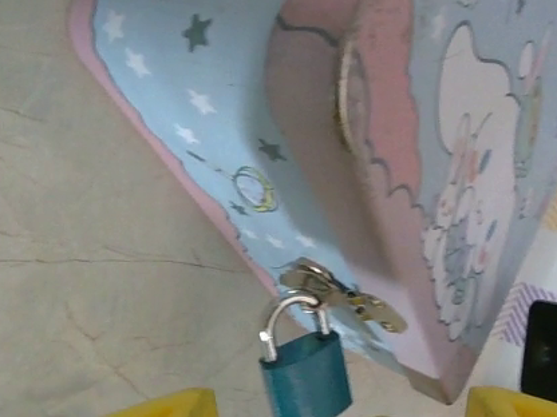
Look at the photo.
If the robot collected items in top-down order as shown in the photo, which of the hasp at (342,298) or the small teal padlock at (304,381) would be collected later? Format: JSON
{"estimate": "the small teal padlock"}
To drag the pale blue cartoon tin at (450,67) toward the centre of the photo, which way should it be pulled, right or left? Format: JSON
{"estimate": "left"}
